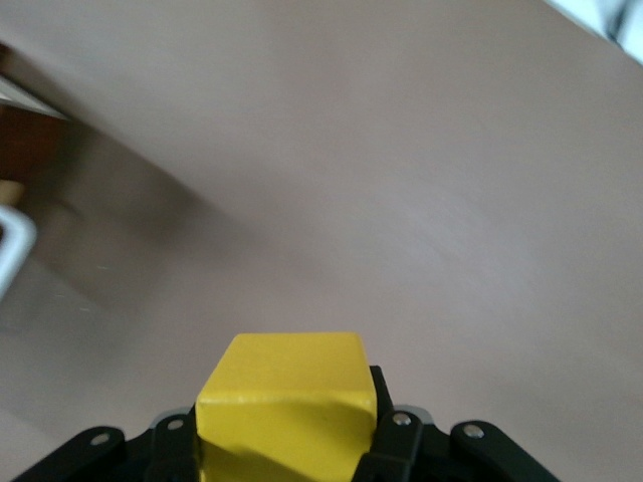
Query: Find a yellow block. Give the pixel, then the depth in inches. It may not be in the frame, in which case answer "not visible".
Result: <286, 403>, 4.2 inches
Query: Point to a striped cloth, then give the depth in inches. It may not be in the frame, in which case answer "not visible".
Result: not visible
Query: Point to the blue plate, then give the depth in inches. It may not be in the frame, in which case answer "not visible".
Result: not visible
